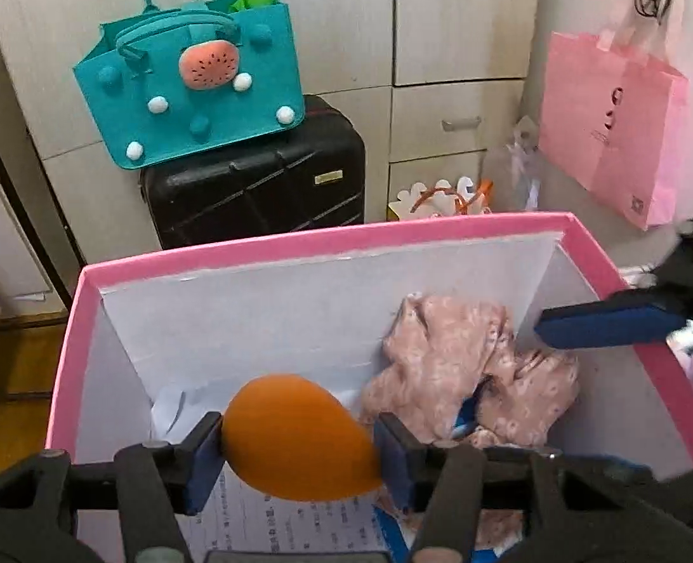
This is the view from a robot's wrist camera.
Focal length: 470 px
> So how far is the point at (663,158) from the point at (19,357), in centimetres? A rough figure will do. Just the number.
145
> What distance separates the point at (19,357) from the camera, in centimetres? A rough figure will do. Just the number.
100
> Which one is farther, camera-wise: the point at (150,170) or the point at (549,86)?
point at (549,86)
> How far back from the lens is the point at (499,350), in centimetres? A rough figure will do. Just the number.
20
